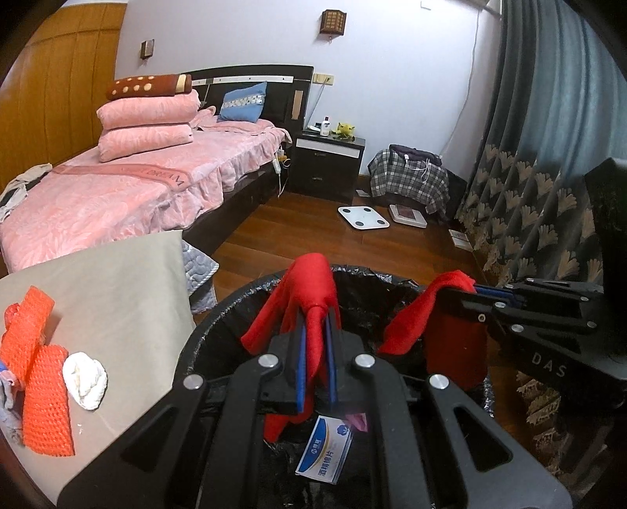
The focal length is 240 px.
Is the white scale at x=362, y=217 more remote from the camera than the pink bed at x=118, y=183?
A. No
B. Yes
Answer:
B
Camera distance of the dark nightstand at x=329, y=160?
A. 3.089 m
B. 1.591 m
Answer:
B
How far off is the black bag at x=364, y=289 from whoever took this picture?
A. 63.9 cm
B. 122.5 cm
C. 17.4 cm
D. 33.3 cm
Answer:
D
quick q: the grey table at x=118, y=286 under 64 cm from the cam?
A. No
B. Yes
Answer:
B
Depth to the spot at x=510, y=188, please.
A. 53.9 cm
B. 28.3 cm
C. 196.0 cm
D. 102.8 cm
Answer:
D
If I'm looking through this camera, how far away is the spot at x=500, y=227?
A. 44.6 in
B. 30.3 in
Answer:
A
